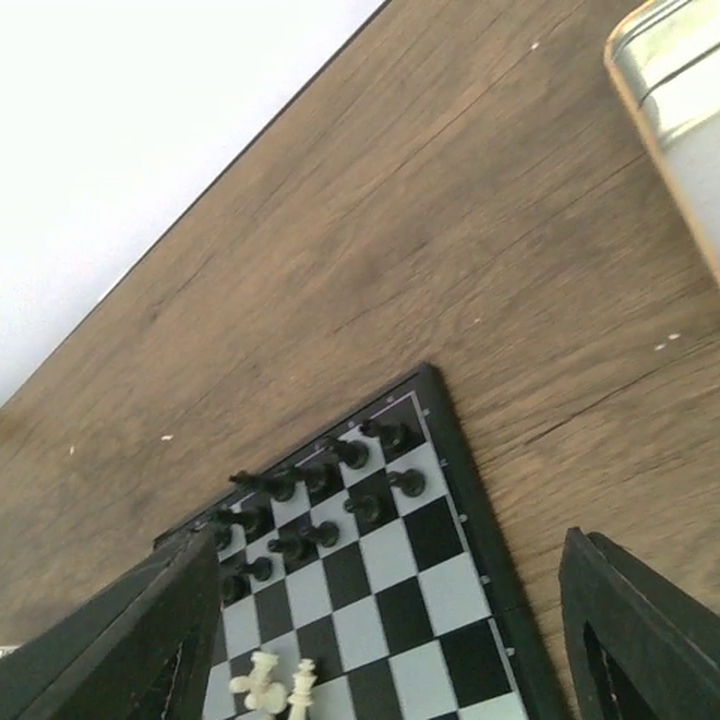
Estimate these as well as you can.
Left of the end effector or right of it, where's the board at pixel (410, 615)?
Right

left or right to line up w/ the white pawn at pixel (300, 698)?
Left

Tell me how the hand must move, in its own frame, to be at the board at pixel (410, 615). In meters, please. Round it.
Right by 0.01 m, down by 0.18 m, forward by 0.15 m

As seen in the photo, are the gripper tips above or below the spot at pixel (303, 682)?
Above

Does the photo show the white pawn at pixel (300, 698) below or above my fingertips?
Below

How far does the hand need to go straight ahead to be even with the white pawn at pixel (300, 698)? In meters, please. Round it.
About 0.14 m

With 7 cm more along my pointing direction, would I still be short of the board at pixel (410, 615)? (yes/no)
Yes

